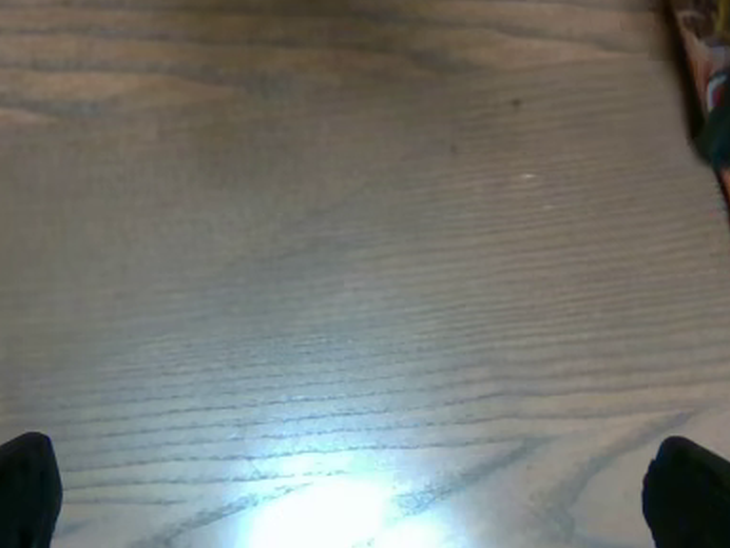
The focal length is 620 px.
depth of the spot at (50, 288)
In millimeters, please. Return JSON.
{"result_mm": 268}

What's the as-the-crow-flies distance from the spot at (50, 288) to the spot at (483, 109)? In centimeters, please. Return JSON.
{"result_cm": 21.4}

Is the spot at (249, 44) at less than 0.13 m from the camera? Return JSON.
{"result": false}

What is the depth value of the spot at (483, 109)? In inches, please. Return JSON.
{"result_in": 11.5}

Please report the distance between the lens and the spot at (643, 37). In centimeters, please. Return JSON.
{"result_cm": 30.2}

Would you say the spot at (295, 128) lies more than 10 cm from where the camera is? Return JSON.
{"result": true}

